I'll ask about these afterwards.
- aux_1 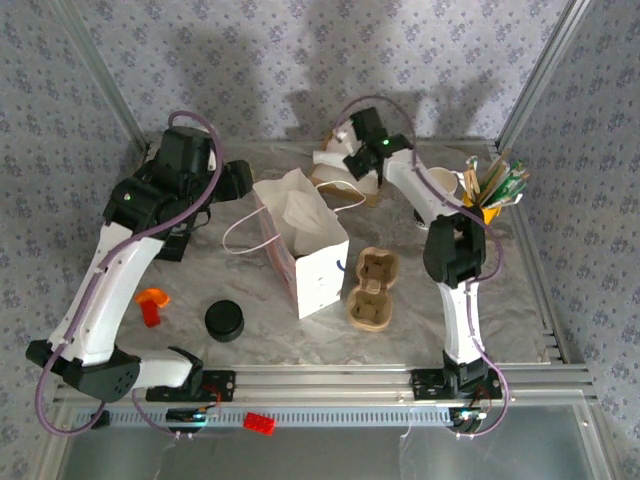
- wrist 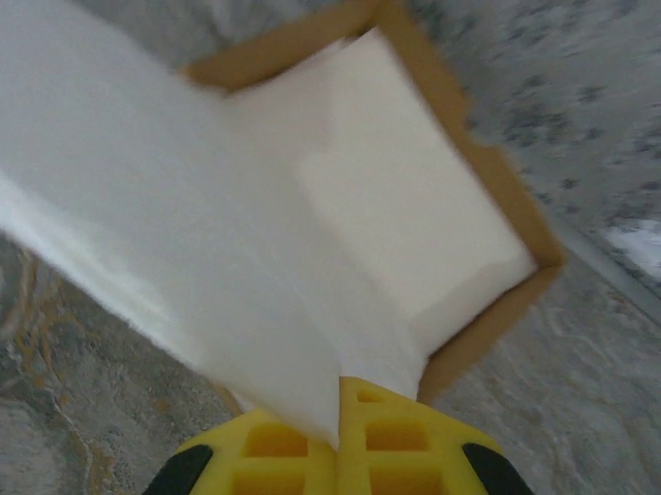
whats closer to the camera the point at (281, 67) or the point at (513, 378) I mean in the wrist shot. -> That's the point at (281, 67).
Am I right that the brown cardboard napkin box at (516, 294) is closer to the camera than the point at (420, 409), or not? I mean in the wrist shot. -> No.
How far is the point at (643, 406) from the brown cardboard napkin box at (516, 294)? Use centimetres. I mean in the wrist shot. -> ~17.5 cm
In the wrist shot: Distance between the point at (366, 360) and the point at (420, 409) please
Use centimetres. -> About 15.1 cm, straight-line.
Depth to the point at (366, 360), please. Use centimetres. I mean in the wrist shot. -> 22.2 cm, roughly.
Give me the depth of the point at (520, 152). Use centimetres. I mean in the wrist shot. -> I'd say 32.7 cm.
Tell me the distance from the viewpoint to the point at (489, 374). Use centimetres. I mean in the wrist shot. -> It's roughly 28.9 cm from the lens.
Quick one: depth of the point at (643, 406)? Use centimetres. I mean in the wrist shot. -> The camera is 32.6 cm from the point at (643, 406).
